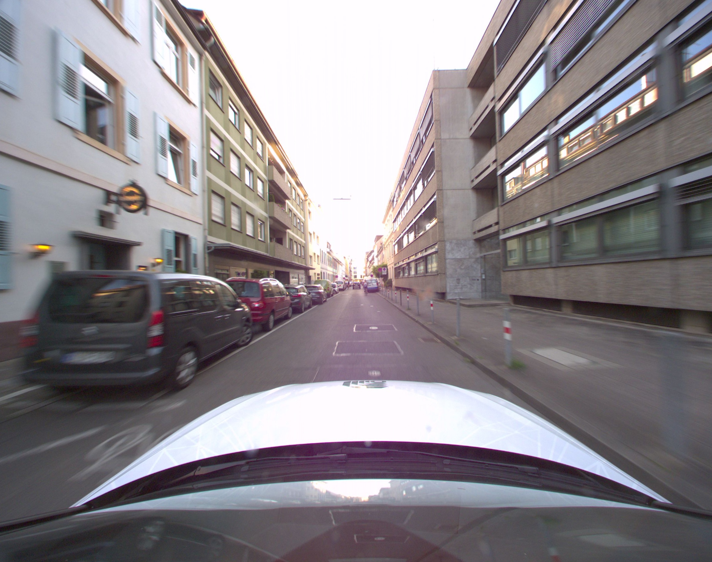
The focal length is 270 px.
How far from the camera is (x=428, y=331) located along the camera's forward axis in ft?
27.4

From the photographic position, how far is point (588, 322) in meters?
7.65

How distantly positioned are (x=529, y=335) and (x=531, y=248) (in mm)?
5565

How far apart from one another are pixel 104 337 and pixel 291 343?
3.81m

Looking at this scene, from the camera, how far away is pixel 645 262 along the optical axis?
20.7 feet

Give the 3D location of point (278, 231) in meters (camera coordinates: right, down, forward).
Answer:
(-7.68, -4.46, 24.98)

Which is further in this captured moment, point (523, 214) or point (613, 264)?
point (523, 214)

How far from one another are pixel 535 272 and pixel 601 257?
286 cm

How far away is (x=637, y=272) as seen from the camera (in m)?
6.51

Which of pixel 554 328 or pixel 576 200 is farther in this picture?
pixel 576 200

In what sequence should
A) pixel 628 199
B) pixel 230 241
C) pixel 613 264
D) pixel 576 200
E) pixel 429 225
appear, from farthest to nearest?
pixel 429 225 > pixel 230 241 > pixel 576 200 > pixel 613 264 > pixel 628 199

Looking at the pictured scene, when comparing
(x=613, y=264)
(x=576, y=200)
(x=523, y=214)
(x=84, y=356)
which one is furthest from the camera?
(x=523, y=214)

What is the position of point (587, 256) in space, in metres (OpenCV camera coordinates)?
(6.83, -0.68, 8.03)

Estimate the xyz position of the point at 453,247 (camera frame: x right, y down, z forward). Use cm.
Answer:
(552, -185, 1581)

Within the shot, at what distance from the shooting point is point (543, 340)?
233 inches

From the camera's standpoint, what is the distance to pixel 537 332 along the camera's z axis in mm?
6712

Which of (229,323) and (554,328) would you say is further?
(554,328)

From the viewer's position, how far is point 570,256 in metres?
8.61

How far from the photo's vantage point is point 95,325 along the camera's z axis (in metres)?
3.48

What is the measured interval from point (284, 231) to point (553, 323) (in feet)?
71.0

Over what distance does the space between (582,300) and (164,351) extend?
10503 millimetres

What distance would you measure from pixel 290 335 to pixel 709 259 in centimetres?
956

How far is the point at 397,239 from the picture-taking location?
105 feet
